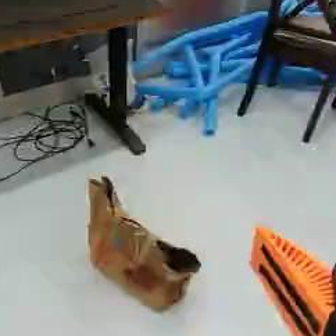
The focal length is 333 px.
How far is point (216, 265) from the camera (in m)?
1.141
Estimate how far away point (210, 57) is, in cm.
204.4
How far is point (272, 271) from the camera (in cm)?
15.8
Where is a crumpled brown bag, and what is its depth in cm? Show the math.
Pixel: (131, 250)
Endpoints: (89, 212), (184, 295)
Apparent size = sqrt((184 - 89)^2 + (295 - 212)^2) = 126 px
True size: about 37.4 cm
Depth = focal length * true size / apparent size = 333 * 37.4 / 126 = 98.8 cm
